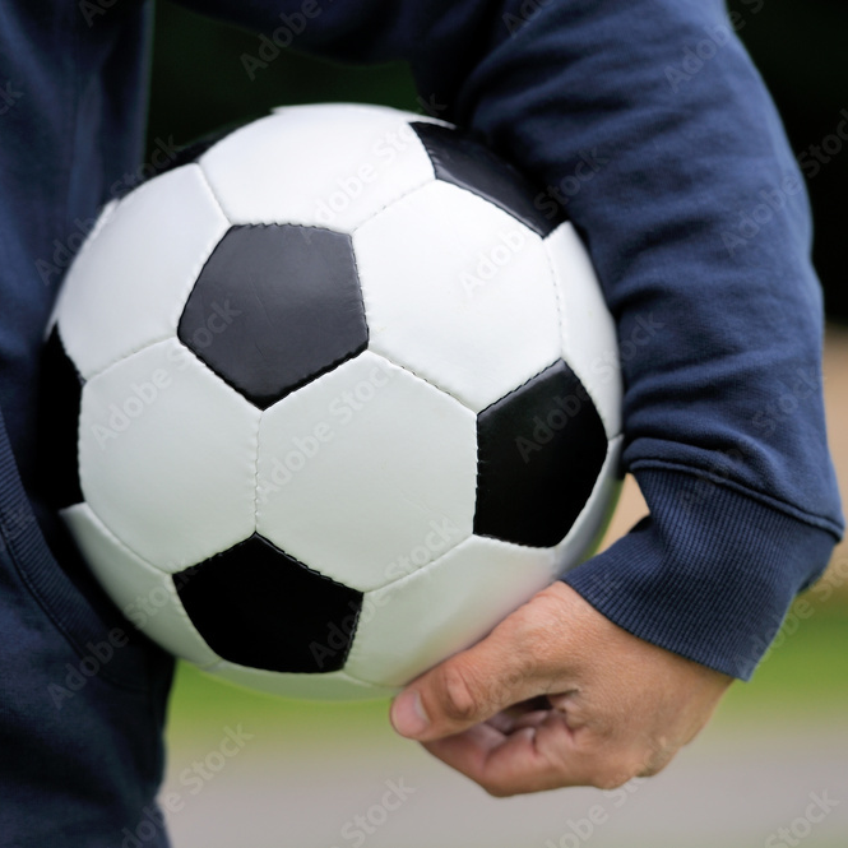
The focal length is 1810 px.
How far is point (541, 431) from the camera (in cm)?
67.1
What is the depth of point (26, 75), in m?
0.68
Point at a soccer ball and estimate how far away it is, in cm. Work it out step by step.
Pixel: (333, 401)
Edges: (170, 650), (486, 151)
Apparent size = √((486 − 170)² + (650 − 151)²) = 591 px
Real size ≈ 21.8 cm
Distance = focal length × real size ÷ apparent size = 1810 × 21.8 ÷ 591 = 66.8 cm
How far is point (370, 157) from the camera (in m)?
0.68
